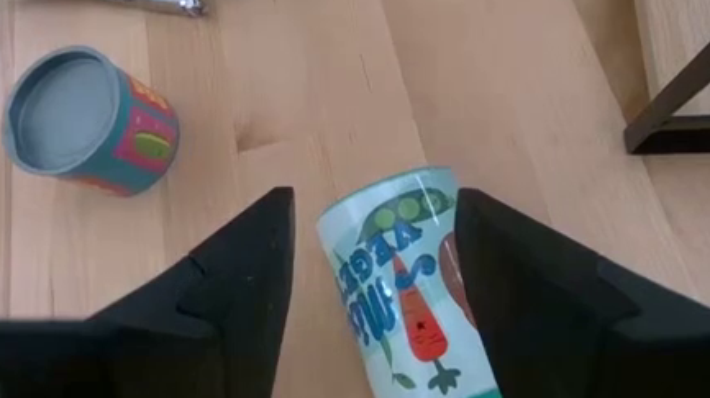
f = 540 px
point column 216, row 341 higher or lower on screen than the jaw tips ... Lower.
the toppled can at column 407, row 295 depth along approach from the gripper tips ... 6 cm.
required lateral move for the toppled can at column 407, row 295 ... Right.
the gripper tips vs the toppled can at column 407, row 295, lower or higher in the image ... Higher.
